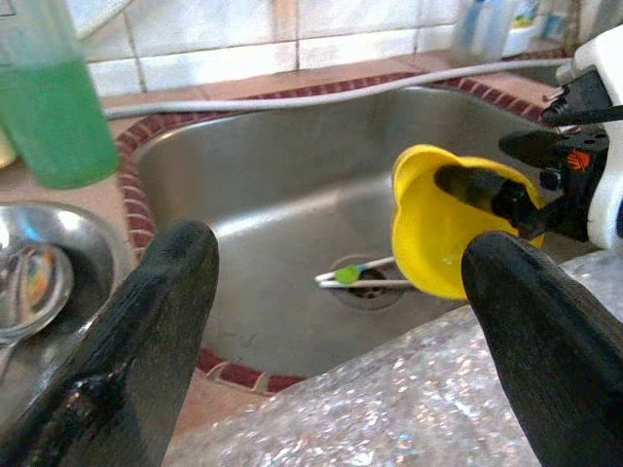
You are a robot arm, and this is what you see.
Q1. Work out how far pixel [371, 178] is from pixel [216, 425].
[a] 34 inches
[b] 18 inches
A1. [b]

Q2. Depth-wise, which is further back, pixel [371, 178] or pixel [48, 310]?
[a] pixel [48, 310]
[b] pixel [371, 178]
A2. [b]

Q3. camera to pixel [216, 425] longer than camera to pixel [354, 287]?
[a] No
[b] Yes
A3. [a]

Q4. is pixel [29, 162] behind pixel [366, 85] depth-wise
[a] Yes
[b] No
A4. [b]

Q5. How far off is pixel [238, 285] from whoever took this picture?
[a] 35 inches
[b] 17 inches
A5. [b]

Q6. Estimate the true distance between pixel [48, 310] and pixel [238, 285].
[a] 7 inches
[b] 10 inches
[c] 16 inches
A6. [b]

